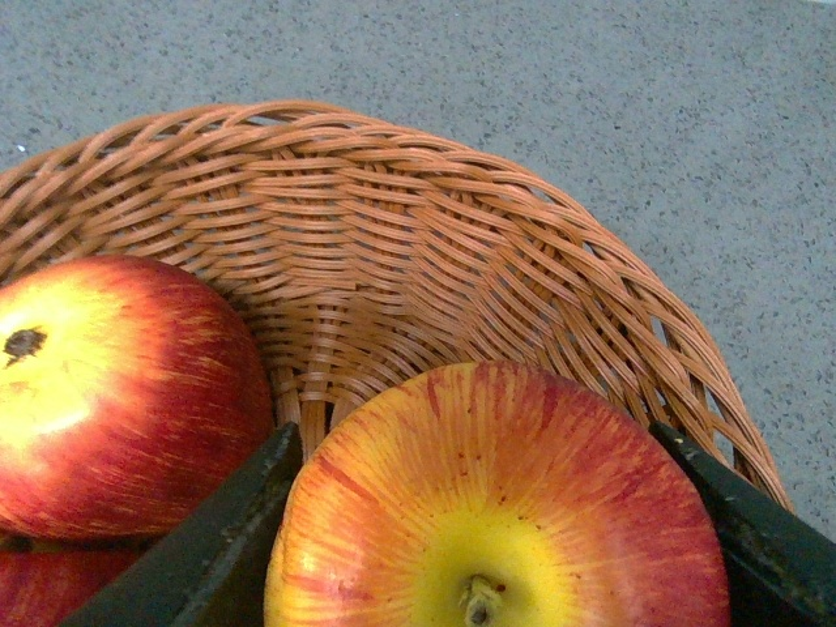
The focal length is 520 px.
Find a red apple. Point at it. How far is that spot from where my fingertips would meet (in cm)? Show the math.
Where the fingertips would meet: pixel (463, 430), depth ≈ 10.2 cm
Red apple: pixel (523, 485), depth ≈ 6.7 cm
Ahead = object depth - fingertip depth = 6.7 - 10.2 = -3.5 cm
Right of the fingertips ≈ 0.5 cm
Down from the fingertips ≈ 0.0 cm
Distance = sqrt(ahead^2 + right^2 + down^2) = sqrt((-3.5)^2 + 0.5^2 + 0.0^2) = 3.5 cm
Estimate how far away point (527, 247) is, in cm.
14.8
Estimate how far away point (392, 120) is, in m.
0.237
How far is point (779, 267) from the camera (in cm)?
21.7
